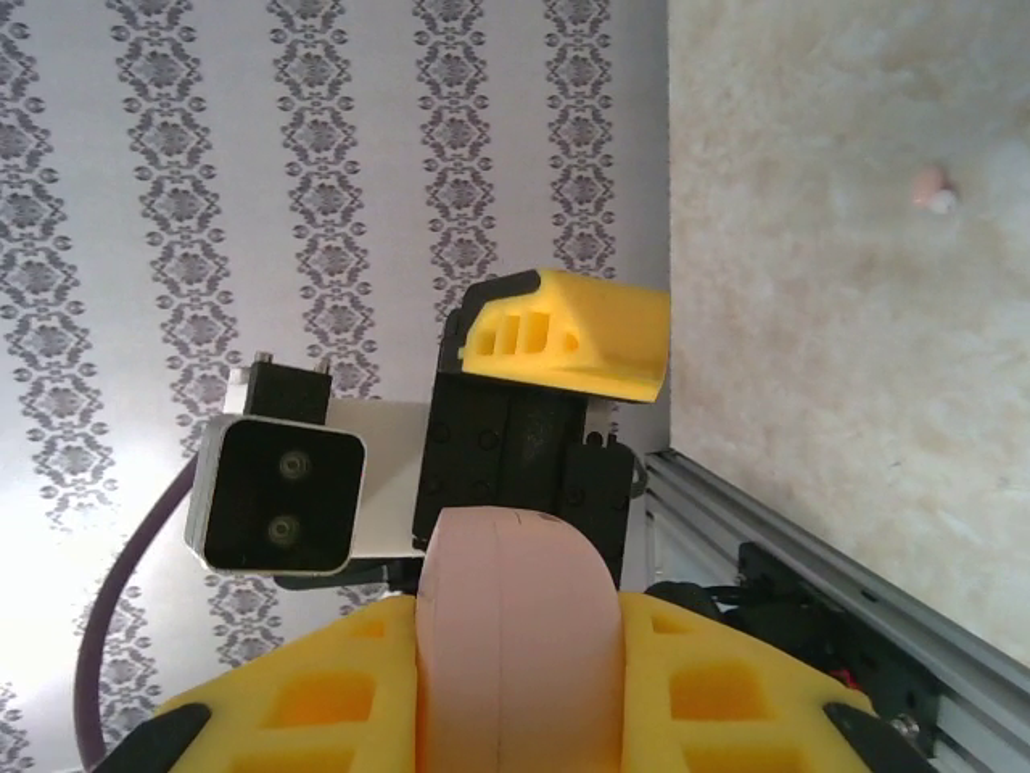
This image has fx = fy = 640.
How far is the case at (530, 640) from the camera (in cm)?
8.1
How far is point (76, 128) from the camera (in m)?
0.57
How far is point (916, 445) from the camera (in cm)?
36.3
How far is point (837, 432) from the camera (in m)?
0.43
